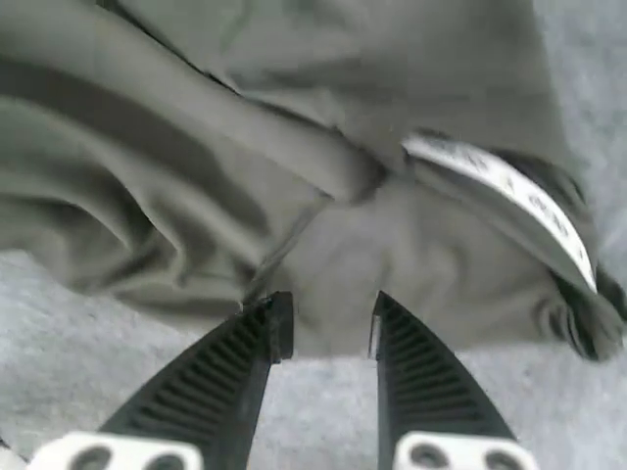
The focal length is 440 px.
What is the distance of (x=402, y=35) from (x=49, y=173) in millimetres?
132

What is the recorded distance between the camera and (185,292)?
0.652 ft

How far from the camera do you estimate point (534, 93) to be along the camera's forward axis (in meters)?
0.161

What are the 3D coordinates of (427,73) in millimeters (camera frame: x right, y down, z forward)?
(37, -58, 158)

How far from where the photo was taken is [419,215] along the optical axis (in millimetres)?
189

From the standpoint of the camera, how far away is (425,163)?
0.553 ft

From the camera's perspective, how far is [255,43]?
0.158m

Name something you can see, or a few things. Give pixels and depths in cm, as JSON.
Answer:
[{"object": "neck label", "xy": [509, 187], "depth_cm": 16.4}]

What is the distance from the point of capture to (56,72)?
15.2cm

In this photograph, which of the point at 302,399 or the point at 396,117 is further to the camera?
the point at 302,399

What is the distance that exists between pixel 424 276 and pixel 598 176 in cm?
8.1

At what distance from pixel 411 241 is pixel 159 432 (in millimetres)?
138

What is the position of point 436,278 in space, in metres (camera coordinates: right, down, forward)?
(0.052, 0.020, 0.203)

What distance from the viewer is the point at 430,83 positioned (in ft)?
0.522

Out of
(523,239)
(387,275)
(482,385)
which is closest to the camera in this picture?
(523,239)

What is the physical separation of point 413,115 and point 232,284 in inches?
4.25

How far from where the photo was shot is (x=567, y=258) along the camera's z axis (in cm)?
17.3

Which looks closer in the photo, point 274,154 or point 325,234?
point 274,154
